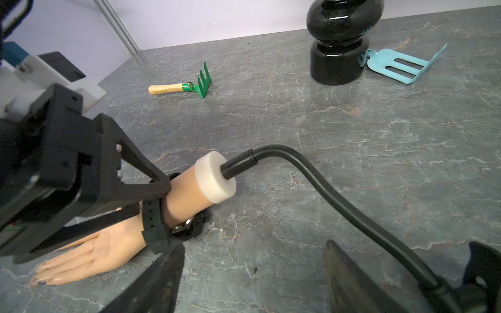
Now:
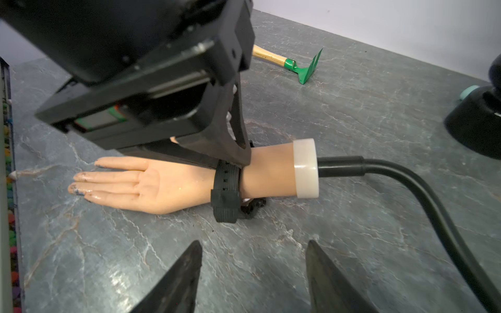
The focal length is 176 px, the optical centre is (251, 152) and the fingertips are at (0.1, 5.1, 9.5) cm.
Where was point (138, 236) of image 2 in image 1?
[90, 305]
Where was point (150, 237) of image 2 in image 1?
[101, 299]
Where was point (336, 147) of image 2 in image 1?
[237, 137]
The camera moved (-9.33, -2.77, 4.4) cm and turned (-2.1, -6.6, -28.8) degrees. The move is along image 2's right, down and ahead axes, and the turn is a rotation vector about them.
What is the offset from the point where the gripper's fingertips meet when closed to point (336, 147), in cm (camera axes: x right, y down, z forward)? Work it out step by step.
Match in image 1: (237, 137)
Lens distortion: small
Without the rotation = (237, 137) rotated by (2.1, 6.6, 28.8) degrees = (267, 131)
Disparity in x = 267 − 336 = -69 px
Pixels from centre = 267 − 251 = 16 px
Depth = (focal length × move right − pixels from centre × move ahead) ÷ disparity = (176 × (-9.33) − 16 × 4.4) ÷ (-69) = (-1642.08 − 70.4) ÷ (-69) = -1712.48 ÷ (-69) = 24.8 cm
Right of the camera = (x − centre x) × depth ÷ focal length = (336 − 251) × 24.8 ÷ 176 = 12.0 cm
Down from the camera = (y − centre y) × depth ÷ focal length = (147 − 152) × 24.8 ÷ 176 = -0.7 cm
Offset = (right, down, depth) − fingertips = (12.0, -0.7, 24.8) − (0.1, 5.1, 9.5) = (11.9, -5.8, 15.3) cm
Would the fingertips close on that exact spot? no
